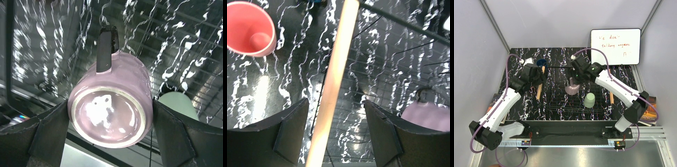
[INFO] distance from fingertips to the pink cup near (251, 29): 255 millimetres.
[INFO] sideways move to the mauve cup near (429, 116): Right by 153 millimetres.
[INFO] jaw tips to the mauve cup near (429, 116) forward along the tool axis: 24 millimetres.
